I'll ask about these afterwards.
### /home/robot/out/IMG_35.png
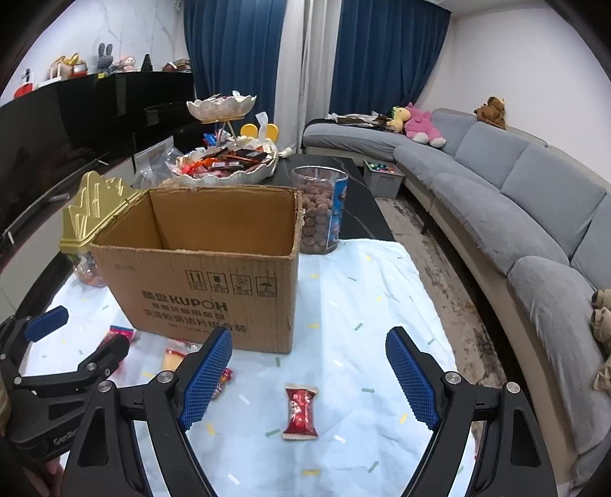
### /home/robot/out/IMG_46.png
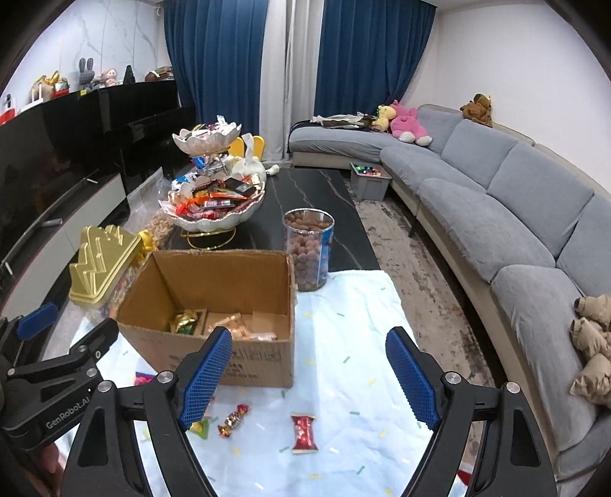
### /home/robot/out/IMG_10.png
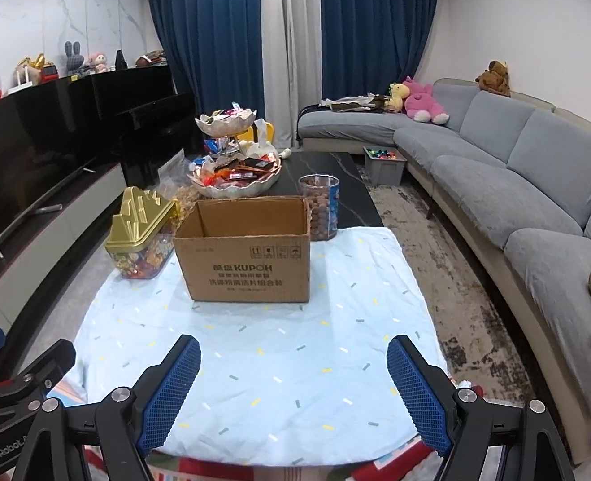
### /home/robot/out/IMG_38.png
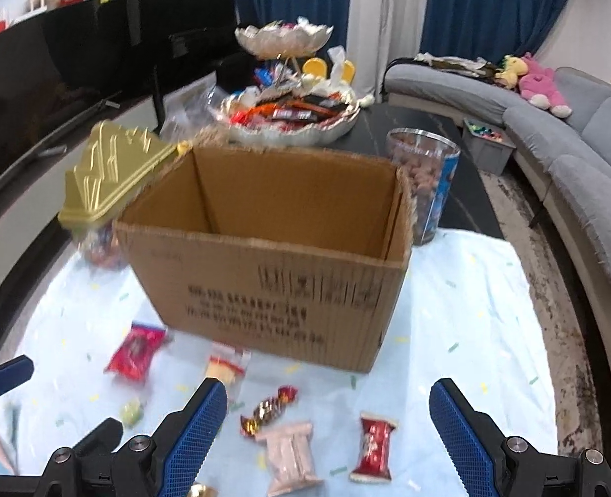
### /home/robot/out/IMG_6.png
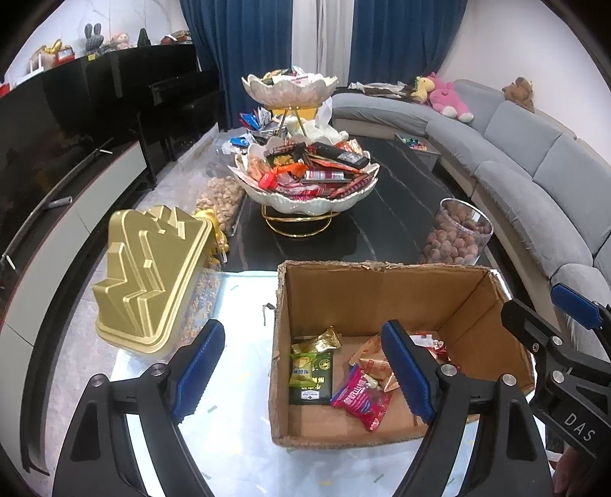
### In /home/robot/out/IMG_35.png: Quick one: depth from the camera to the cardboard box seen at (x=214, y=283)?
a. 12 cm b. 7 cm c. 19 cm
c.

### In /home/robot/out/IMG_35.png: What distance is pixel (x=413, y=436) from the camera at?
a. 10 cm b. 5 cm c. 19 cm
c.

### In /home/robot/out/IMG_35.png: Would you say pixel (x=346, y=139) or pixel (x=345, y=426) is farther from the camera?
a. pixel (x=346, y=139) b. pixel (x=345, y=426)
a.

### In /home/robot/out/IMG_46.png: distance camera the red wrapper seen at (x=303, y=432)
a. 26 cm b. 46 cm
a.

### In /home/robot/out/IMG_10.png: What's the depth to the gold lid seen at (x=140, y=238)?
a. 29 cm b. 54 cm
b.

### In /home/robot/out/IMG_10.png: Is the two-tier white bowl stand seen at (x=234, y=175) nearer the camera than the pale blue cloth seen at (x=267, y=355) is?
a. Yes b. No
b.

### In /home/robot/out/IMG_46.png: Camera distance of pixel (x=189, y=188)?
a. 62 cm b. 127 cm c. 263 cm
a.

